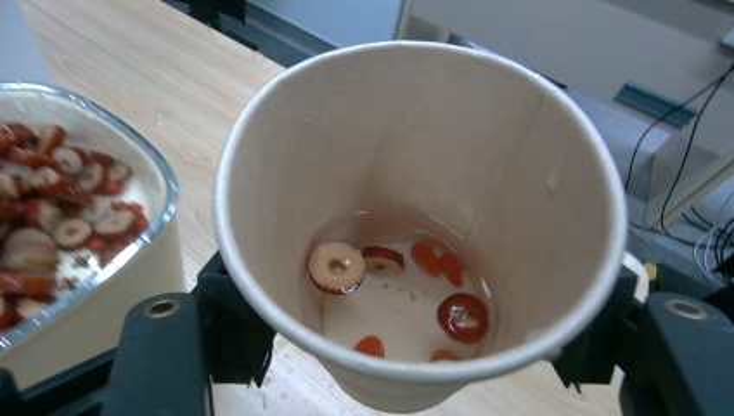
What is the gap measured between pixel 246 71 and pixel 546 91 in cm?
45.6

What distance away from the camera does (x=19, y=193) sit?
0.156 meters

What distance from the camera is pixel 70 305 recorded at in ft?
0.418

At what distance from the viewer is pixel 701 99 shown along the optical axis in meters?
1.074

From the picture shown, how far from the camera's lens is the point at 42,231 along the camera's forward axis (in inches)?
6.22

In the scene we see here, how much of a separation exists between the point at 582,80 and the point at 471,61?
1372 millimetres

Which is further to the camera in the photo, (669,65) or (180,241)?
(669,65)

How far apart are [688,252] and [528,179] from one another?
1672mm

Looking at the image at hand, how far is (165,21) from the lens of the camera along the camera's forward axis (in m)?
0.517

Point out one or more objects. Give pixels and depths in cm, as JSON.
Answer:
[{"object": "cup", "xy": [419, 227], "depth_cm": 15.9}]

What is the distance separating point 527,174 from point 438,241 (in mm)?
69

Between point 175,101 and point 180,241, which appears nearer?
point 180,241

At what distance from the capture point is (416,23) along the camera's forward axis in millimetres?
1521

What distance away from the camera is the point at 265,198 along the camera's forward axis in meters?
0.089

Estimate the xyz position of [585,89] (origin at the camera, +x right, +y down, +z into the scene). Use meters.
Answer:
(0.724, -0.389, 1.230)

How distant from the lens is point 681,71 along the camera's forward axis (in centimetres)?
105.9

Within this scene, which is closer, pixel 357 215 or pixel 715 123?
pixel 357 215

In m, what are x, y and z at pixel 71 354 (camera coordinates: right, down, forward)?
(-0.112, 0.056, 0.142)
